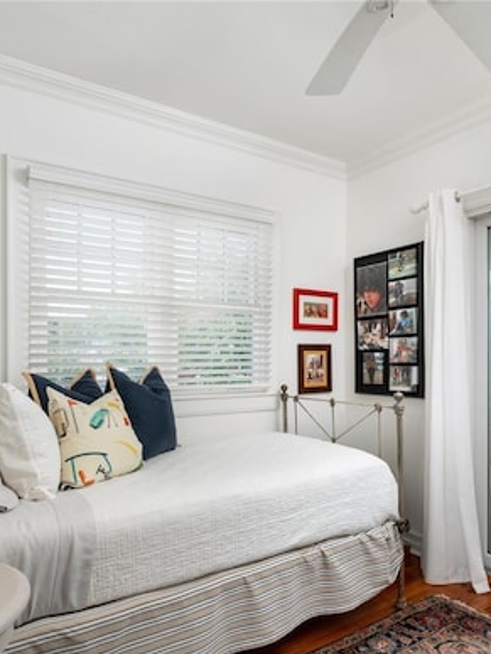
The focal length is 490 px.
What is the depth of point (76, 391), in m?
2.31
